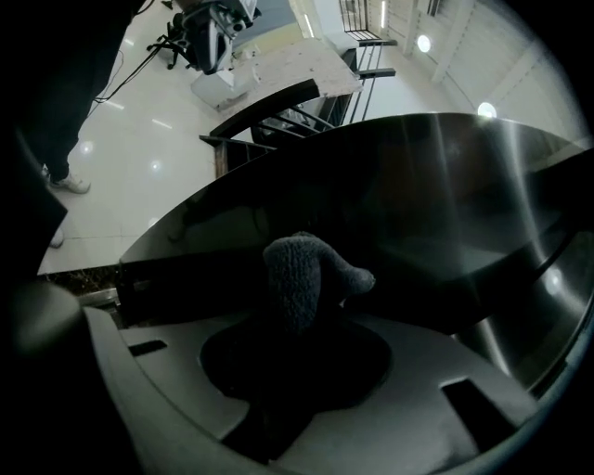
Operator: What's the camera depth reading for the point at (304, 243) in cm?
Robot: 8.6 cm.
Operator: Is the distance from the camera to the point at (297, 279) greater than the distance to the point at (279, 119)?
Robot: Nope.
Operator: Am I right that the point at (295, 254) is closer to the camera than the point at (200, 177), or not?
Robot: Yep.
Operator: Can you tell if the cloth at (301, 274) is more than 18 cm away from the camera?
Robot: Nope.
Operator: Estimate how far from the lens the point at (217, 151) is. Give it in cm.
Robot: 129.0 cm.
